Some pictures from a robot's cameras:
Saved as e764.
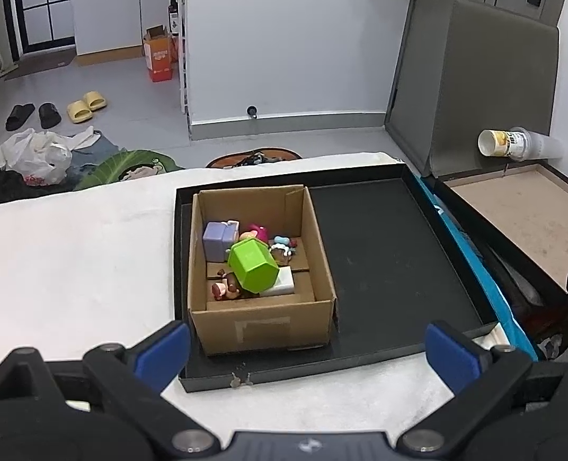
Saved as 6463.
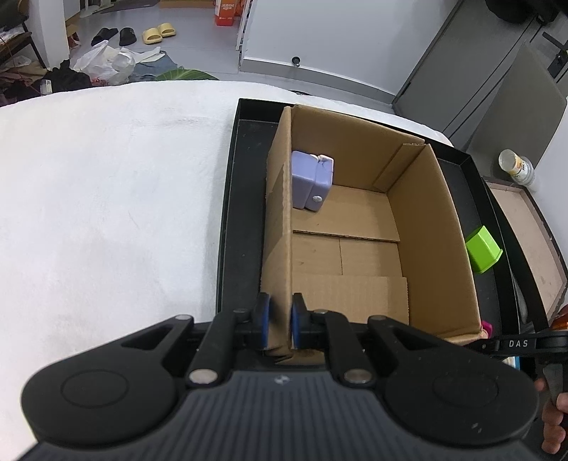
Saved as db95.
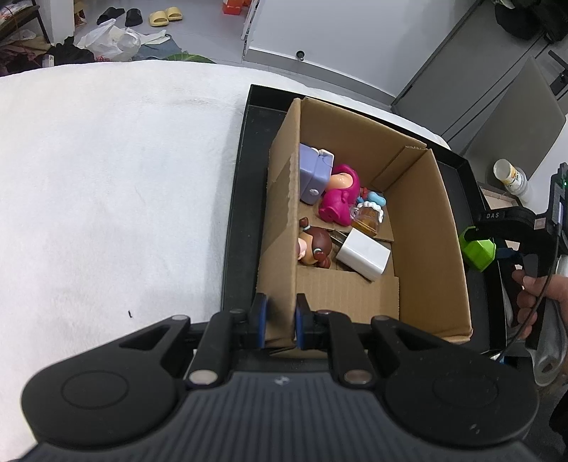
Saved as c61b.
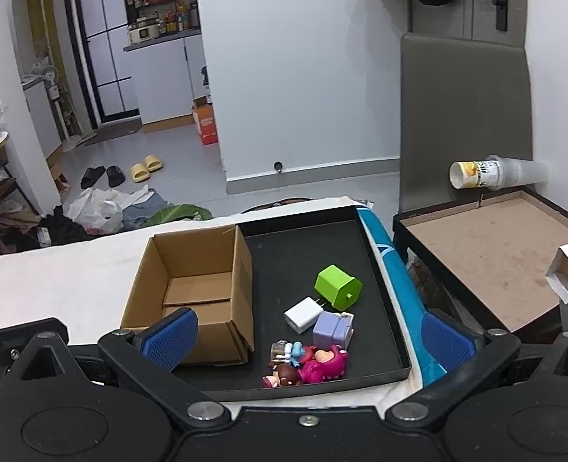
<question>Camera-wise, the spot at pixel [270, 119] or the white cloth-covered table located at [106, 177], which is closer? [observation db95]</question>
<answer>That's the white cloth-covered table located at [106, 177].</answer>
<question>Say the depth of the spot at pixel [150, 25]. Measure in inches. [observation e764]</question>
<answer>90.0 in or so.</answer>
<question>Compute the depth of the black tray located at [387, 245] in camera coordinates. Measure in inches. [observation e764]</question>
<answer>Estimated at 24.0 in.</answer>
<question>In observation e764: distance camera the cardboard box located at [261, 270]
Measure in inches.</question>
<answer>Its depth is about 19.1 in.</answer>
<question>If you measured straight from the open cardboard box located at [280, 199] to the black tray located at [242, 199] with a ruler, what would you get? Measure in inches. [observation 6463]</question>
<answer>Somewhere around 3.9 in.</answer>
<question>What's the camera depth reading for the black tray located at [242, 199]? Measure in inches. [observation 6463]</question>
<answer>The black tray located at [242, 199] sits about 10.7 in away.</answer>
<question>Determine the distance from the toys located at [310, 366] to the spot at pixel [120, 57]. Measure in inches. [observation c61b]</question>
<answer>133.1 in</answer>
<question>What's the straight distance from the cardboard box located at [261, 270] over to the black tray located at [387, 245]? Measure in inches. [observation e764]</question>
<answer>About 9.1 in apart.</answer>
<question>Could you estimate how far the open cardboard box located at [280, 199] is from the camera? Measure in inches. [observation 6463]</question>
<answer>That's 7.1 in.</answer>
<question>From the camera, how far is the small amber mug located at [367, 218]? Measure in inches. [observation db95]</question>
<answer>Looks like 10.7 in.</answer>
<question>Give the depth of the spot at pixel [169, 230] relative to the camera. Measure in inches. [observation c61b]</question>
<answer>The depth is 29.3 in.</answer>
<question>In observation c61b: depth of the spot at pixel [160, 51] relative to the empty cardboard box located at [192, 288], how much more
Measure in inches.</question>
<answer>The spot at pixel [160, 51] is 69.0 in farther back.</answer>
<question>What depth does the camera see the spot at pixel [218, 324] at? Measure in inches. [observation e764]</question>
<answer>It's 16.0 in away.</answer>
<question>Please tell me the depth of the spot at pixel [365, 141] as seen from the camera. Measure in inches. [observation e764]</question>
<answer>Somewhere near 69.2 in.</answer>
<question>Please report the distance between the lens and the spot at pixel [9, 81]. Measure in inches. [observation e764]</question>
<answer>The spot at pixel [9, 81] sits about 87.6 in away.</answer>
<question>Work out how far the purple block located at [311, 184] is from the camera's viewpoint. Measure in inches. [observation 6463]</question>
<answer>9.6 in.</answer>
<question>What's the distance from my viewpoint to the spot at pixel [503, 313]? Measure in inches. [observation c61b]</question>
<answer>It's 18.2 in away.</answer>
